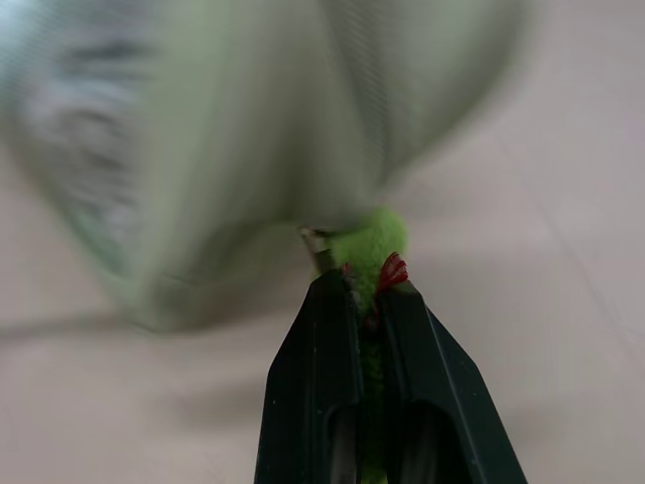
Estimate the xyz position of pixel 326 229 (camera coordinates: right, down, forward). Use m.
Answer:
(0.002, -0.003, 0.088)

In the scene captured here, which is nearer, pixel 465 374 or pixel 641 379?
pixel 465 374

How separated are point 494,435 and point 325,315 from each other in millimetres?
32

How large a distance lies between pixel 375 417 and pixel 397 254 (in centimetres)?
3.3

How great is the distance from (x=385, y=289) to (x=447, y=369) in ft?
0.067

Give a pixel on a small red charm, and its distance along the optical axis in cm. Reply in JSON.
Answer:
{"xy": [392, 270], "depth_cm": 8.3}

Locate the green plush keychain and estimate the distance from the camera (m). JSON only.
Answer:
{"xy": [368, 243], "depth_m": 0.083}

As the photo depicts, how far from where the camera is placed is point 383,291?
7.9 centimetres

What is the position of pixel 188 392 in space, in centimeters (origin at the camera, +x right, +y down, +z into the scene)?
(-4.1, 4.8, 12.6)

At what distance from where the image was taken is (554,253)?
8.16 inches

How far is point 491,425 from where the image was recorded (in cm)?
5.8

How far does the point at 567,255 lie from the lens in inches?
8.26

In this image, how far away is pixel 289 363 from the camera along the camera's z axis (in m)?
0.065

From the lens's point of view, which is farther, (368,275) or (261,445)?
(368,275)

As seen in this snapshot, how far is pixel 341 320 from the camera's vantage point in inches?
2.79

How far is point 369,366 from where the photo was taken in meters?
0.073

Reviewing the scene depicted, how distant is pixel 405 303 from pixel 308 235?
0.027m

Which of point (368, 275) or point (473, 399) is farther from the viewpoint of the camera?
point (368, 275)

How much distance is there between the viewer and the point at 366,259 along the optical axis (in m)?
0.082
